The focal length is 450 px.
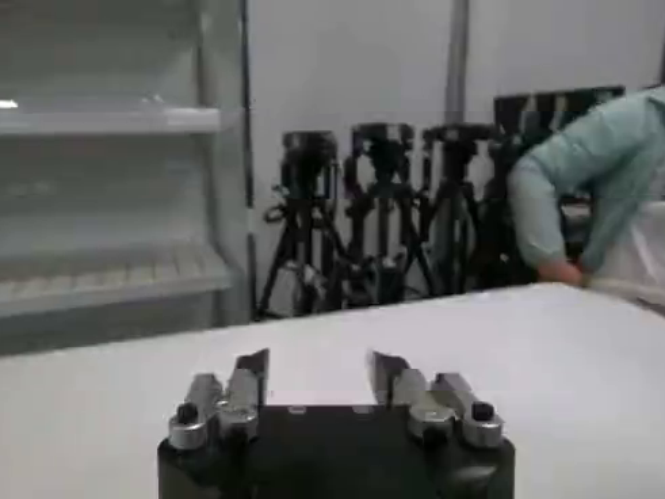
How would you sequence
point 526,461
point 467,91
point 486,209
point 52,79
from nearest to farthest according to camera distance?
point 526,461 < point 52,79 < point 486,209 < point 467,91

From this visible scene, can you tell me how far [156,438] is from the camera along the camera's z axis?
0.368m

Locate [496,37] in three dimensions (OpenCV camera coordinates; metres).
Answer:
(0.692, -0.901, 1.968)

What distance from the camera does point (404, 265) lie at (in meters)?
1.630

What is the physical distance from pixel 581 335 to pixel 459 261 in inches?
33.39

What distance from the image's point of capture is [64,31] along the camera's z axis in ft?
3.771

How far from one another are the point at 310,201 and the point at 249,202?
319mm

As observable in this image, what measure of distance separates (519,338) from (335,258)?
621 millimetres

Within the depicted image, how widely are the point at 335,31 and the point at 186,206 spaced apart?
864mm

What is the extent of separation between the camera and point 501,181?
140.7 cm

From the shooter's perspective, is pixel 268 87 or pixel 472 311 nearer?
pixel 472 311

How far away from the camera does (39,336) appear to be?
3.922 ft

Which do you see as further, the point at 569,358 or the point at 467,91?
the point at 467,91

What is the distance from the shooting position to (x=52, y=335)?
1209 mm

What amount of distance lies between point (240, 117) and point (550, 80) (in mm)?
1794

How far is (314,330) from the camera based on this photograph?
58.3cm

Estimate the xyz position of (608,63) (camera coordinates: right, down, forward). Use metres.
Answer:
(1.329, -0.900, 2.282)

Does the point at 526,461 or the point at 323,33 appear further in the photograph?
the point at 323,33

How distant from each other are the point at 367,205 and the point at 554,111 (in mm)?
954

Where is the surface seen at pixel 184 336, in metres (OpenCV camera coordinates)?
(-0.188, 0.111, 0.554)

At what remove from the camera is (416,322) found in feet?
2.047

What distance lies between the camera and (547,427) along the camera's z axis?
41.0 centimetres

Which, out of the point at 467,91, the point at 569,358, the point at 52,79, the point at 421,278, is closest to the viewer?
the point at 569,358
